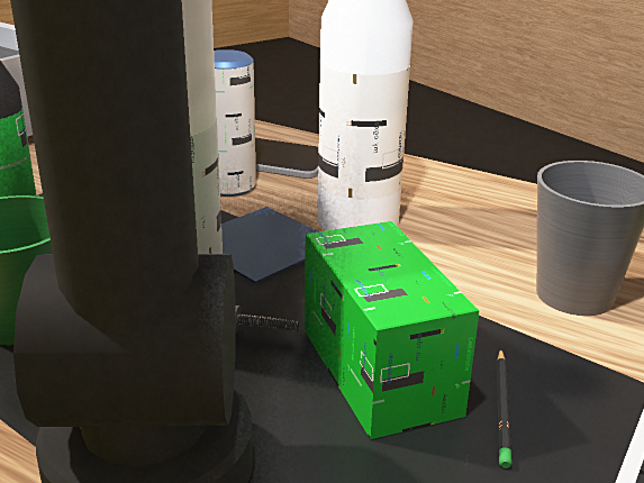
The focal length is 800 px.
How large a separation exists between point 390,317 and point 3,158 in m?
0.39

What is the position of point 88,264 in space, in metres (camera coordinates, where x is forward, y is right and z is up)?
(0.358, -0.104, -0.010)

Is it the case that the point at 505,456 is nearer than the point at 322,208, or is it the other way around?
the point at 505,456

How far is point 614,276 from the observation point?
23.44 inches

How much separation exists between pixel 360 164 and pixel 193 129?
21.6 centimetres

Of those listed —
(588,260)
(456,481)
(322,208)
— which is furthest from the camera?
(322,208)

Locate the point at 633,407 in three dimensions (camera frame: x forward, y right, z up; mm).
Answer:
(518, 201, -107)

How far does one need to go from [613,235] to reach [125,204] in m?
0.37

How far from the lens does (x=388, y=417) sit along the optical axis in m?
0.48

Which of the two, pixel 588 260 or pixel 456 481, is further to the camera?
pixel 588 260

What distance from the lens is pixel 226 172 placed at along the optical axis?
2.547 ft

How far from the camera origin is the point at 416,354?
1.531ft

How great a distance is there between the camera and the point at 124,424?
40.2cm

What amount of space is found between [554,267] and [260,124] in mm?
482

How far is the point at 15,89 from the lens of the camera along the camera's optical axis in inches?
26.42

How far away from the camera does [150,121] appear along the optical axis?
332 mm

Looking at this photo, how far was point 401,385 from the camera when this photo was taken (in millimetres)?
474

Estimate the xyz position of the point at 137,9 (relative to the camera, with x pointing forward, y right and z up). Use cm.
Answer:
(30.9, -7.1, 8.9)

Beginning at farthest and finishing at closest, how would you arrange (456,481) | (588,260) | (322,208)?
1. (322,208)
2. (588,260)
3. (456,481)

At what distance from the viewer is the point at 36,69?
0.32 meters

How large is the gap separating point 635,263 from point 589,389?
19.7cm

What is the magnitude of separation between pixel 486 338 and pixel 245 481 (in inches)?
8.76

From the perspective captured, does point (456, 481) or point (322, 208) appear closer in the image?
point (456, 481)
